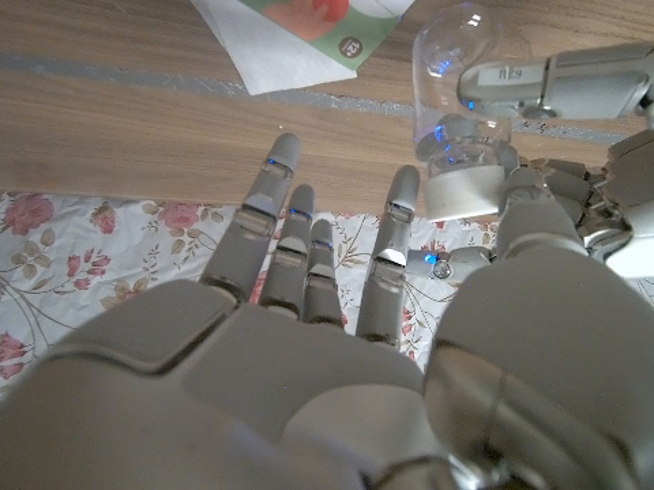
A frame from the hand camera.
1. please estimate depth for the point at [151, 208]
Answer in inches. Answer in JSON.
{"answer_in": 21.2}
2. Give the depth of the point at [21, 340] relative to the camera. Answer in inches. Answer in JSON.
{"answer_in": 18.3}
3. quick q: the point at [329, 168] farther from cam than the point at [157, 255]? Answer in JSON.
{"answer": false}
4. Is distance camera to the point at [78, 123] smaller than 6 inches? Answer in JSON.
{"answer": false}
5. Calculate the distance from the point at [21, 340] to the point at [222, 173]. Answer in inches. Answer in JSON.
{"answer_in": 13.8}
6. Report the depth value at the point at [222, 173]. Answer in inches. Answer in JSON.
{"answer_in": 17.6}
7. Distance from camera to the point at [116, 155]: does it exceed 10 inches? Answer in JSON.
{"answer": true}
